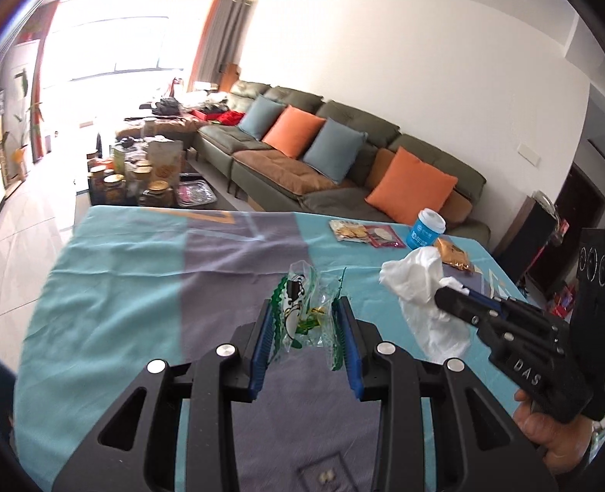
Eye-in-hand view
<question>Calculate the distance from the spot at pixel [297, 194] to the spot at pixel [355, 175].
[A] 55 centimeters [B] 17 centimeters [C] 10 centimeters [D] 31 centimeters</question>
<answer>[A] 55 centimeters</answer>
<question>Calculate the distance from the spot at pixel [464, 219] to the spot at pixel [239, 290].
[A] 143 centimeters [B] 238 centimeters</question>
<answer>[A] 143 centimeters</answer>
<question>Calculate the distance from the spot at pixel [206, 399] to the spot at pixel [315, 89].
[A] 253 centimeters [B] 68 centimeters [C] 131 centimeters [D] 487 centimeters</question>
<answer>[A] 253 centimeters</answer>
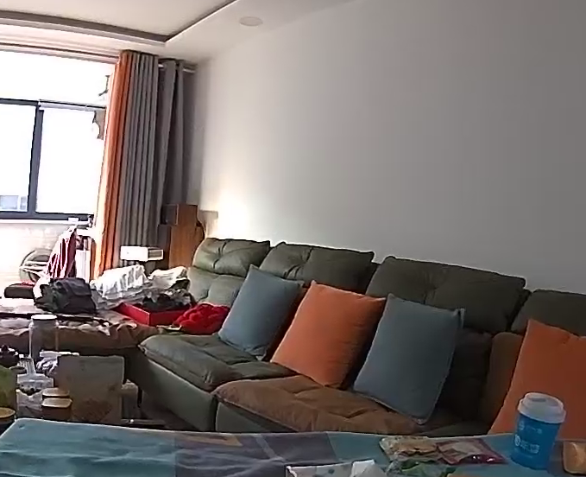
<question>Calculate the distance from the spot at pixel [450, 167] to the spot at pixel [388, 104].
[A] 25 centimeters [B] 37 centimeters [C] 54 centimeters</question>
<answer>[C] 54 centimeters</answer>
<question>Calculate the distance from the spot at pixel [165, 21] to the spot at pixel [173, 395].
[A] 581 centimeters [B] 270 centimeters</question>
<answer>[B] 270 centimeters</answer>
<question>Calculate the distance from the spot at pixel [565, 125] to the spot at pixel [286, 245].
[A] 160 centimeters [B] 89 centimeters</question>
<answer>[A] 160 centimeters</answer>
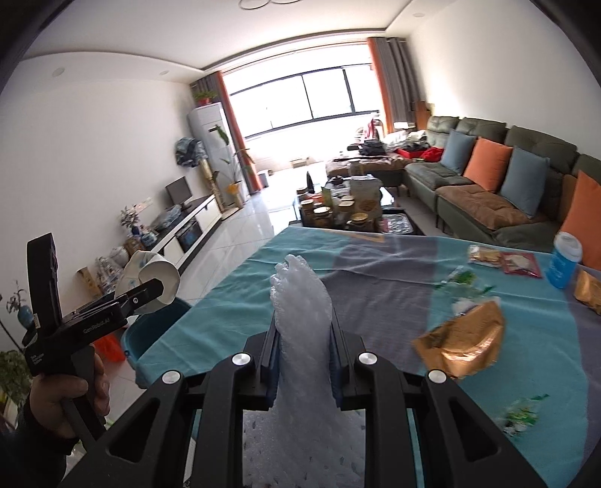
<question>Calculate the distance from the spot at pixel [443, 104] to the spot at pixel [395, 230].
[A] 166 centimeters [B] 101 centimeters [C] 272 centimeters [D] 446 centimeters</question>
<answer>[C] 272 centimeters</answer>
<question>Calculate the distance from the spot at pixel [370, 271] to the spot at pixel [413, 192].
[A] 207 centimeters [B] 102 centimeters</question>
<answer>[A] 207 centimeters</answer>
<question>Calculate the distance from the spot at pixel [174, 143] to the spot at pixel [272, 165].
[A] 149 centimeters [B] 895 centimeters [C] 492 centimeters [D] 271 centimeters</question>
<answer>[D] 271 centimeters</answer>
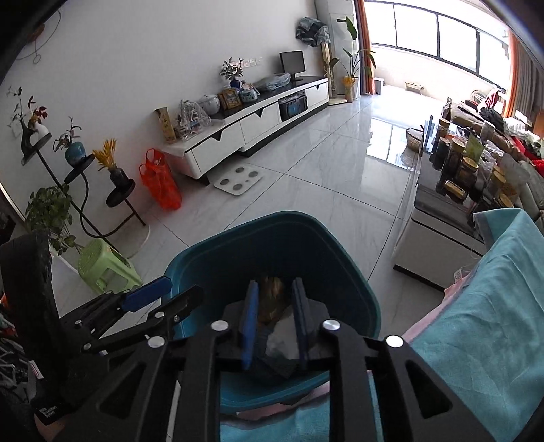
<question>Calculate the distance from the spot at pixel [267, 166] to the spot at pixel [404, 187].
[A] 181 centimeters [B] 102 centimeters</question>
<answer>[B] 102 centimeters</answer>
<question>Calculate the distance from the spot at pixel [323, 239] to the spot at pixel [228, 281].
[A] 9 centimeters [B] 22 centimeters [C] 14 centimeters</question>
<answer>[C] 14 centimeters</answer>
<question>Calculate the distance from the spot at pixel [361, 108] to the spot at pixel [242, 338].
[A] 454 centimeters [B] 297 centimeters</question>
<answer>[B] 297 centimeters</answer>
